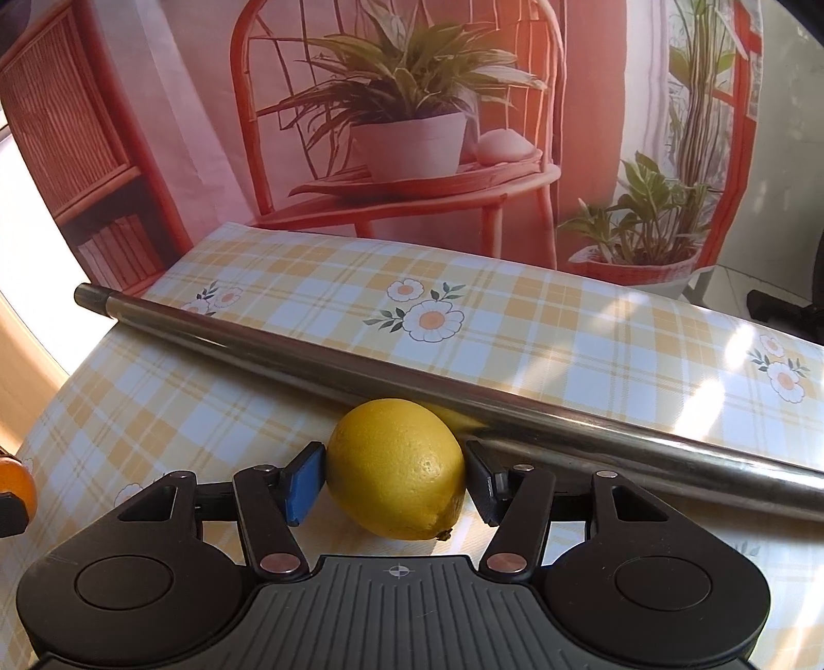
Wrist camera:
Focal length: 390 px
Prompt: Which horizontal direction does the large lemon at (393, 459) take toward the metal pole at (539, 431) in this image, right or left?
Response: right

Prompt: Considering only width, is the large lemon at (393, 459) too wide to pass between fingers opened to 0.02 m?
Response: yep

